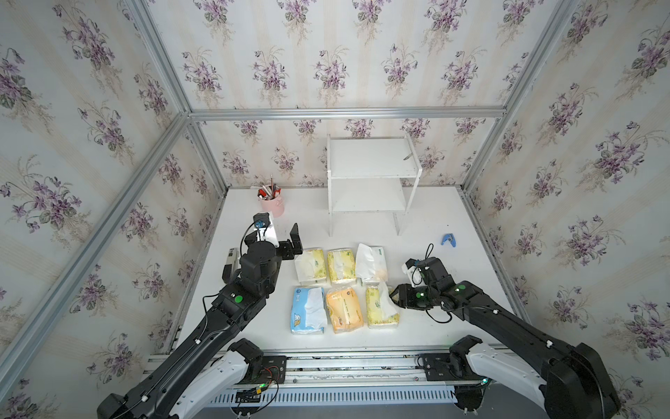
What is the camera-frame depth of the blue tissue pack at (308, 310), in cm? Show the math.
Edge pixels: (290, 310), (326, 310)
Physical size ~ 11.4 cm
Apparent size = 326 - 290 = 36 px
Focal length ~ 260 px
Distance = focal length * physical size / apparent size = 260 * 11.4 / 36 = 82.3 cm
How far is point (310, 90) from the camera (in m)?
0.925
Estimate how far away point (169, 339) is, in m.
0.840
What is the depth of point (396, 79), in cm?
90.4
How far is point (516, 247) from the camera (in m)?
0.957
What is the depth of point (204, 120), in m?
0.987
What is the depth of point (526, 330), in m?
0.479
